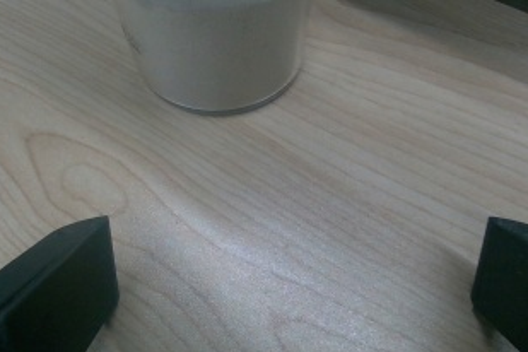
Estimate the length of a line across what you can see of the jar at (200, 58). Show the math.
Real size ≈ 4.5 cm
Edges: (135, 58), (301, 58)
Apparent size = 301 - 135 = 166 px
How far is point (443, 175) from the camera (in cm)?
9.6
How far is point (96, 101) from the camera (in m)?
0.109
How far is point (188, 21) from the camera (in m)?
0.081
